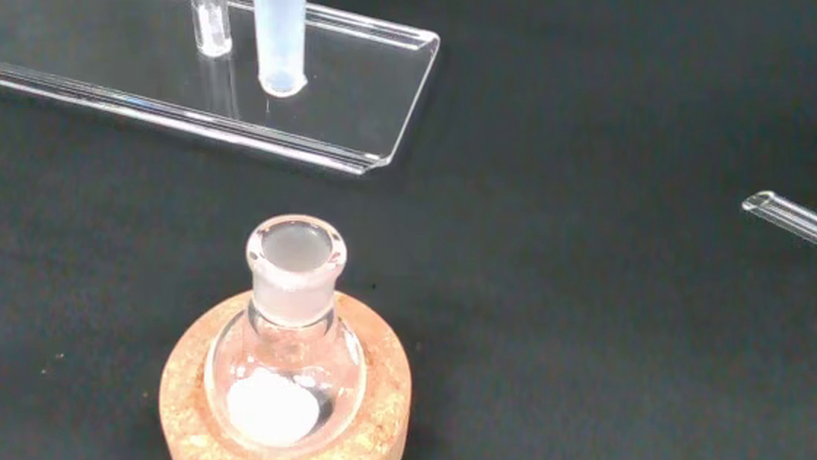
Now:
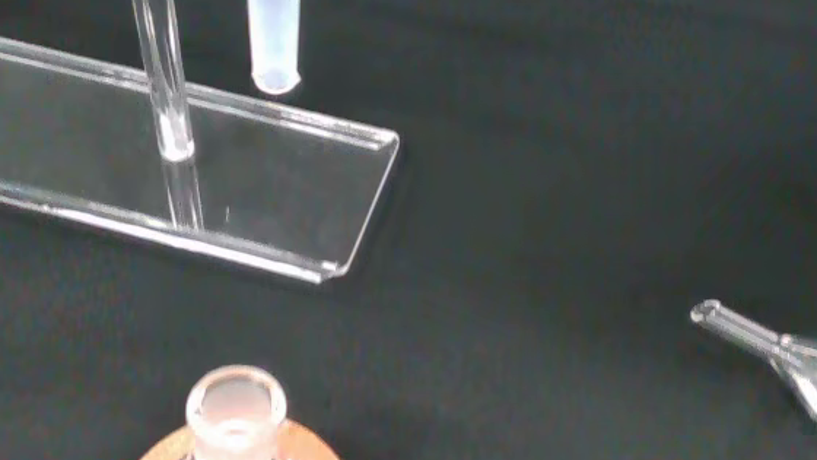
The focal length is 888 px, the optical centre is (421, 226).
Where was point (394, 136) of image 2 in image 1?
[434, 37]
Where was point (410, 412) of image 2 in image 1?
[457, 294]
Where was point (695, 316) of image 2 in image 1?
[746, 205]
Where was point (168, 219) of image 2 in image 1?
[206, 112]
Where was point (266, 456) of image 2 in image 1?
[326, 302]
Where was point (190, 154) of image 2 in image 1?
[227, 50]
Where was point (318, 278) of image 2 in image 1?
[360, 169]
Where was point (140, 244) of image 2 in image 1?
[177, 135]
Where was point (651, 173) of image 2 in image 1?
[695, 72]
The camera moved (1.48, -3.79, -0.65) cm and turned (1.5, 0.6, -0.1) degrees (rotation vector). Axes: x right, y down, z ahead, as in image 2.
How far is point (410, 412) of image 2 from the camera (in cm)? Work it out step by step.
Match in image 1: (457, 294)
Lens distortion: small
Corrected for the turn = (457, 294) rotated by (-1.5, -0.6, 0.1) degrees = (448, 317)
Shift in y = 317 - 412 = -95 px
Pixels from centre = 317 - 226 = 91 px
Depth = (focal length * move down - pixels from centre * move ahead) / shift = (888 * (-3.79) - 91 * (-0.65)) / (-95) = (-3365.52 - (-59.15)) / (-95) = -3306.37 / (-95) = 34.8 cm
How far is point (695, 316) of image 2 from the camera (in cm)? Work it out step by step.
Match in image 1: (746, 205)
Lens distortion: small
Corrected for the turn = (746, 205) rotated by (-1.5, -0.6, 0.1) degrees = (735, 229)
Shift in y = 229 - 316 = -87 px
Pixels from centre = 229 - 226 = 3 px
Depth = (focal length * move down - pixels from centre * move ahead) / shift = (888 * (-3.79) - 3 * (-0.65)) / (-87) = (-3365.52 - (-1.95)) / (-87) = -3363.57 / (-87) = 38.7 cm
